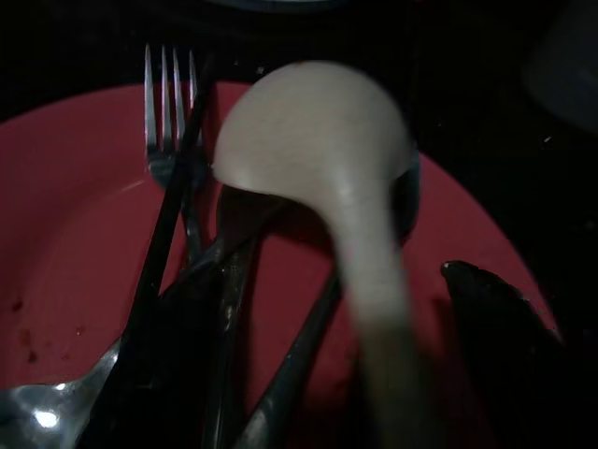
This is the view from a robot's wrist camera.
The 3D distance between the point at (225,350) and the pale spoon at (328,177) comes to 5 centimetres.
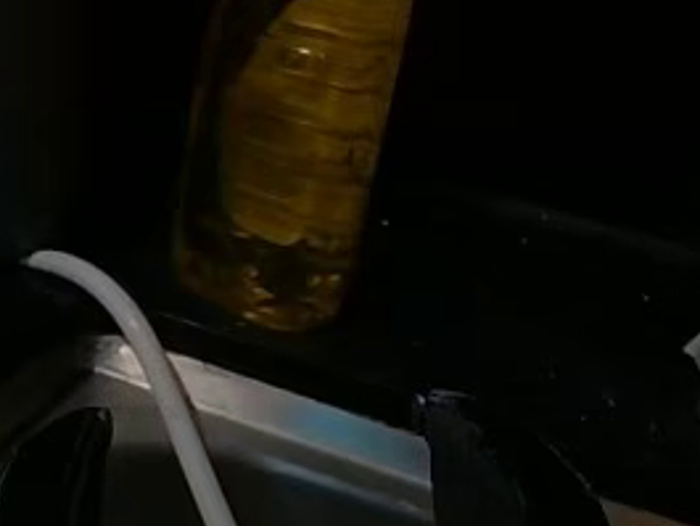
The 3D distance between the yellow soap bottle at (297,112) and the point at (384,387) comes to 11 centimetres.
